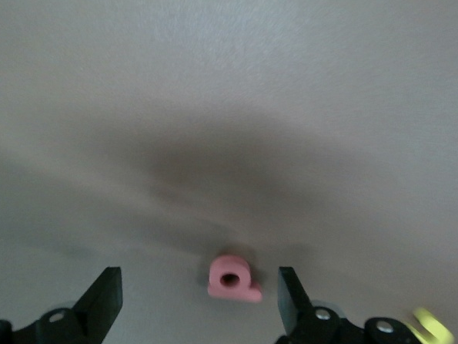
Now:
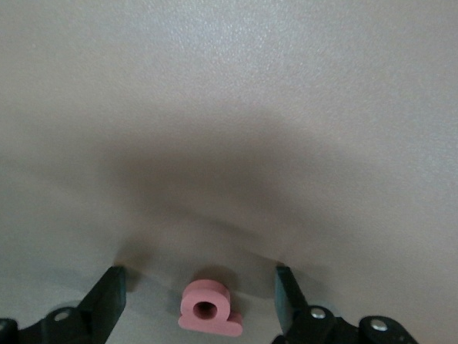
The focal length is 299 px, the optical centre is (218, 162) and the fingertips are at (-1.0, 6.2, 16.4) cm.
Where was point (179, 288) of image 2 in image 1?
[206, 261]
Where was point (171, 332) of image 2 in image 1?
[203, 299]
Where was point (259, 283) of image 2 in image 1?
[274, 257]
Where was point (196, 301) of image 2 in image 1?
[222, 273]
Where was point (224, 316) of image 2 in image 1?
[246, 285]
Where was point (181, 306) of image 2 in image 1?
[209, 277]
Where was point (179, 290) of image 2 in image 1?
[207, 263]
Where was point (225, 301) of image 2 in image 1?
[246, 272]
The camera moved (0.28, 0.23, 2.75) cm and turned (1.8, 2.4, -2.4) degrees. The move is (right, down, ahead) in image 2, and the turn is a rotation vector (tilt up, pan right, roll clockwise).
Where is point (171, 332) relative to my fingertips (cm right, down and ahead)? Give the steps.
In image 1: (203, 299)
Lens distortion: small
Without the rotation = (203, 299) rotated by (-1.8, -2.4, 2.4) degrees = (184, 310)
Disparity in y = 310 − 332 = -22 px
Pixels from centre = 310 − 162 = 148 px
Depth = (focal length × move down − pixels from centre × move ahead) ÷ disparity = (299 × 0.23 − 148 × 2.75) ÷ (-22) = (68.77 − 407) ÷ (-22) = -338.23 ÷ (-22) = 15.4 cm
Right of the camera = (x − centre x) × depth ÷ focal length = (171 − 218) × 15.4 ÷ 299 = -2.4 cm
Down from the camera = (y − centre y) × depth ÷ focal length = (332 − 162) × 15.4 ÷ 299 = 8.8 cm
From the fingertips = (right, down, depth) − fingertips = (-2.4, 8.8, 15.4) − (-1.0, 6.2, 16.4) = (-1.4, 2.6, -1.0) cm
Is that point where the fingertips would close? no
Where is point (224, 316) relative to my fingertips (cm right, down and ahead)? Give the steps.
In image 1: (246, 285)
Lens distortion: small, but the shift is too small to rely on once the turn is undone
Estimated depth ≈ 14.7 cm
Right of the camera = (x − centre x) × depth ÷ focal length = (224 − 218) × 14.7 ÷ 299 = 0.3 cm
Down from the camera = (y − centre y) × depth ÷ focal length = (316 − 162) × 14.7 ÷ 299 = 7.6 cm
From the fingertips = (right, down, depth) − fingertips = (0.3, 7.6, 14.7) − (-1.0, 6.2, 16.4) = (1.3, 1.4, -1.7) cm
Is that point where the fingertips would close? maybe
